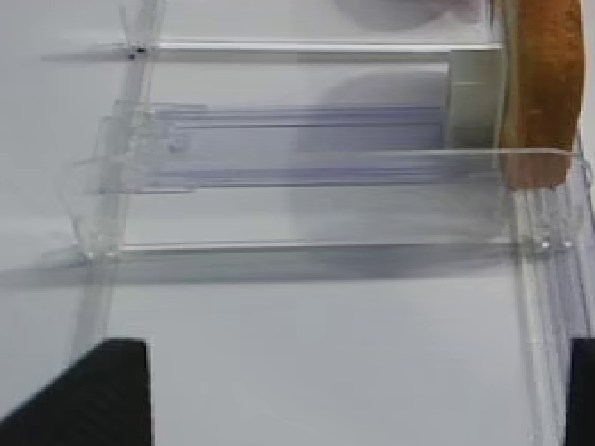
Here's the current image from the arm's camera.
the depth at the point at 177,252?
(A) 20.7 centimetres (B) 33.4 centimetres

(B)

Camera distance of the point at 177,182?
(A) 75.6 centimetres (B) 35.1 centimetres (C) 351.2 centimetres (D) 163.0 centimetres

(B)

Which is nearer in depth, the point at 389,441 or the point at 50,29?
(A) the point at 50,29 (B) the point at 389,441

(B)

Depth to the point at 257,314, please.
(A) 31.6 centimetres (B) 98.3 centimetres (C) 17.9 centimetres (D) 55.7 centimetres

(A)

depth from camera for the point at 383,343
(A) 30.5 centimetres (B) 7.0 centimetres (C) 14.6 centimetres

(A)

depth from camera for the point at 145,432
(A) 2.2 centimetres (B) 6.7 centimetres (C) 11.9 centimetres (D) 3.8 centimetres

(C)

